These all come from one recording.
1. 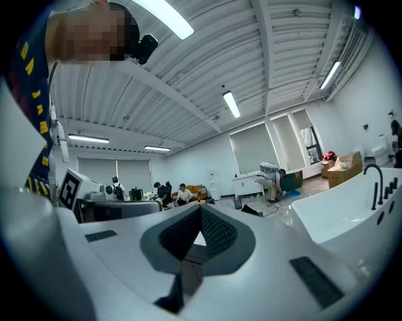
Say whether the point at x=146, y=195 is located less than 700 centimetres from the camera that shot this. Yes.
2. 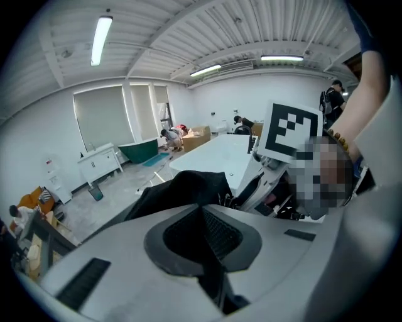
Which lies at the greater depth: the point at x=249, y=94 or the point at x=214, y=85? The point at x=214, y=85.
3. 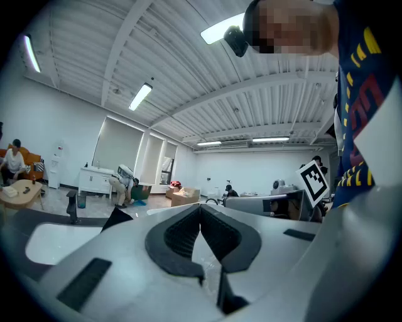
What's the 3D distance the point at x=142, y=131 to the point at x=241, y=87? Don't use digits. Three hundred eighty centimetres.
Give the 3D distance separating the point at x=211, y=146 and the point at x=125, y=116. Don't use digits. Four hundred fifteen centimetres.
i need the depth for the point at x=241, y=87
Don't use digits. One hundred thirty-eight centimetres.
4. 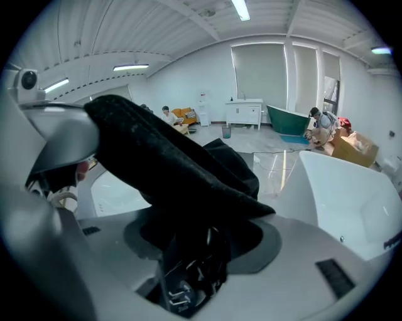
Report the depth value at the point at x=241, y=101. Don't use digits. Two hundred twenty-five centimetres.
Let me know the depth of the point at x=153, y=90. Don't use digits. Three hundred sixty-eight centimetres.
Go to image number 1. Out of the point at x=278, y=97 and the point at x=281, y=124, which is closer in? The point at x=278, y=97.
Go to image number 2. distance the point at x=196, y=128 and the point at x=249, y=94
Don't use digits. Two hundred seventy-one centimetres.
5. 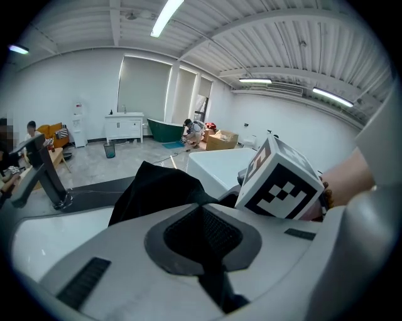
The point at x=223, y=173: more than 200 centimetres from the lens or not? No.
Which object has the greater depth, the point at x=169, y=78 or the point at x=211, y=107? The point at x=211, y=107.
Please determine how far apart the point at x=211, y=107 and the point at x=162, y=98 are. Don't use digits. Two hundred twenty-six centimetres.
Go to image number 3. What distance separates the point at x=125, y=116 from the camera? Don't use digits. Two hundred seventy centimetres.
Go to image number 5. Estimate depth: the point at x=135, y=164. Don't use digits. One hundred fifty-nine centimetres.
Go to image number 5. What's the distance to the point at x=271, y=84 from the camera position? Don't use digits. Two hundred forty-two centimetres.
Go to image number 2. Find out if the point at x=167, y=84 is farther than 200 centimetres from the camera Yes.
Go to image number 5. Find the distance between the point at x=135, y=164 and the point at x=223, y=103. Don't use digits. Four hundred fifty-nine centimetres.
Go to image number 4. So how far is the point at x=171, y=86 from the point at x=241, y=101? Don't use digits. Two hundred ninety-two centimetres.
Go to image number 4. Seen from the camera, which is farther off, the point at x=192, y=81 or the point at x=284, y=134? The point at x=192, y=81.
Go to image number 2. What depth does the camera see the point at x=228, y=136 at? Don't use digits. One hundred sixty-nine centimetres.
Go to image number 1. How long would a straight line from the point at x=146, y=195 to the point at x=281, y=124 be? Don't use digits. Six hundred eighty-four centimetres.
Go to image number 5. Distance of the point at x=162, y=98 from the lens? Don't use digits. Two hundred eighty-two centimetres.
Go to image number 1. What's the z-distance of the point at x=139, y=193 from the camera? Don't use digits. Three hundred sixty-one centimetres.
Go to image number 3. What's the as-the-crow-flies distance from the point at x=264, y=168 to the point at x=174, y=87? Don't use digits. Four hundred forty-five centimetres.
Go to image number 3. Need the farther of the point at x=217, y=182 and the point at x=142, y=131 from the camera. The point at x=217, y=182.
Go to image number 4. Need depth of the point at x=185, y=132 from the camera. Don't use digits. Two hundred eleven centimetres.
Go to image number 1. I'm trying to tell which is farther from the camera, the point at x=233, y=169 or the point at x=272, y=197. The point at x=233, y=169.
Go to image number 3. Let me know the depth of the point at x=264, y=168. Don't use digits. Three hundred seventy-two centimetres.
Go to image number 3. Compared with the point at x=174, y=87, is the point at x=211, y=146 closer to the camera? No.
